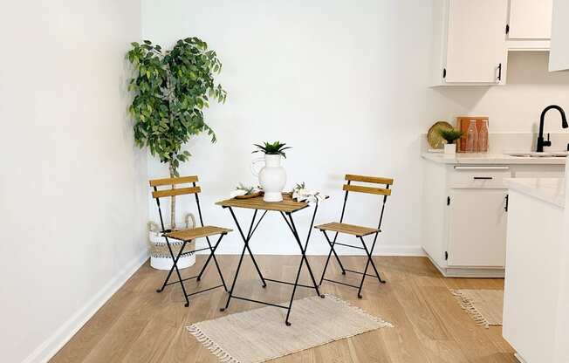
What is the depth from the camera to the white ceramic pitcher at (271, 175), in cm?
366.4
